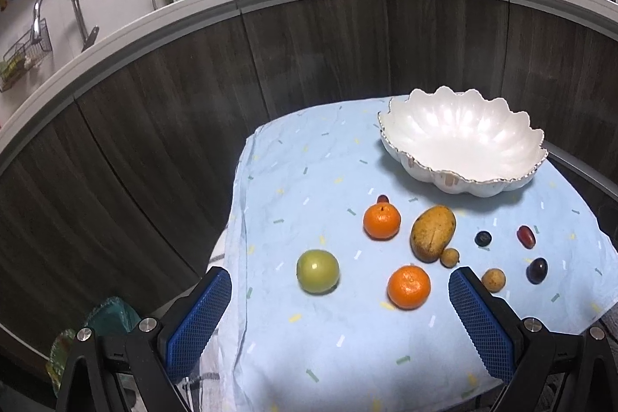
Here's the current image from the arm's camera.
Out of the light blue cloth at [343, 332] and the yellow mango at [432, 233], closest to the camera is the light blue cloth.
The blueberry at [483, 239] has a depth from the camera of 11.4 inches.
Between the dark plum at [537, 270] and the white scalloped bowl at [462, 145], the one that comes first in depth is the dark plum.
The green apple at [318, 271] is roughly 1.8 inches across.
The z-distance from the camera to the green apple at [318, 271] is 10.3 inches.
